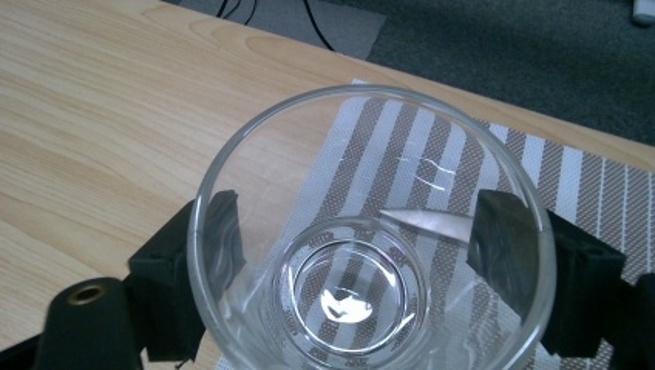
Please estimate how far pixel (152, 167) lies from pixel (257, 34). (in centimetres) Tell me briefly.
Pixel (257, 34) lies at a distance from pixel (152, 167) of about 12.3 centimetres.

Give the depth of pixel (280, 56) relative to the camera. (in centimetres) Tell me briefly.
Pixel (280, 56) has a depth from the camera of 24.0 centimetres.

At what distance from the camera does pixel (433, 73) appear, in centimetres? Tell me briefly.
The distance from the camera to pixel (433, 73) is 107.9 centimetres.

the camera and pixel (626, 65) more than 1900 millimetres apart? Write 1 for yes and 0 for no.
0

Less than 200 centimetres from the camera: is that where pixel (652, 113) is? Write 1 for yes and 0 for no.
1

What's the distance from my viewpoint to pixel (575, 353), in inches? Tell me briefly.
The distance from the camera to pixel (575, 353) is 2.7 inches.

